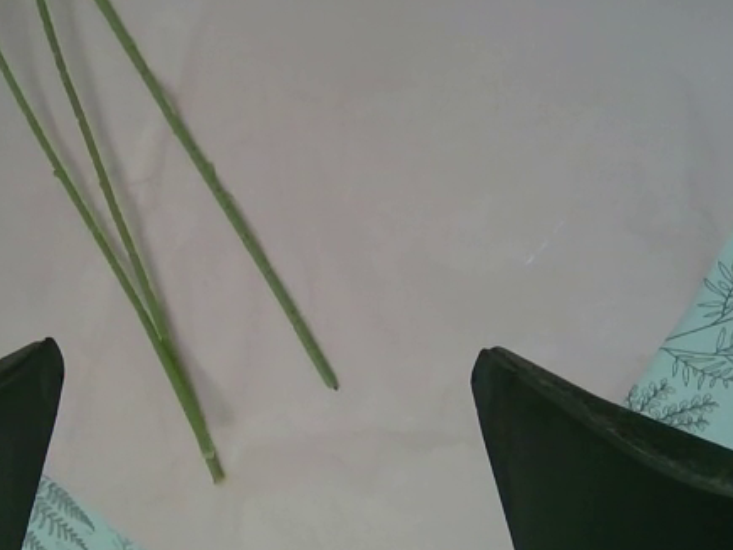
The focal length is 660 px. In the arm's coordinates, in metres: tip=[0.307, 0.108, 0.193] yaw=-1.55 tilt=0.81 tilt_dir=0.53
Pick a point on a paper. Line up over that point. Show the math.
Paper: pixel (492, 105)
Spot straight below the gripper: (448, 254)
Gap right in the image ≈ 0.015 m
Gap up in the image ≈ 0.067 m
Image right, in the arm's axes = (cos(yaw), sin(yaw)) = (cos(-1.55), sin(-1.55)) = (0.021, -1.000)
Image up, in the arm's axes = (-sin(yaw), cos(yaw)) = (1.000, 0.021)
Move = gap right * image right + gap up * image up = 0.015 * (0.021, -1.000) + 0.067 * (1.000, 0.021) = (0.067, -0.014) m
New position = tip + move = (0.307, 0.108) + (0.067, -0.014) = (0.374, 0.094) m
Length of the move = sqrt(0.067^2 + (-0.014)^2) = 0.068 m
Lined up to begin with (within 0.02 m)? 0.068 >= 0.02, so no
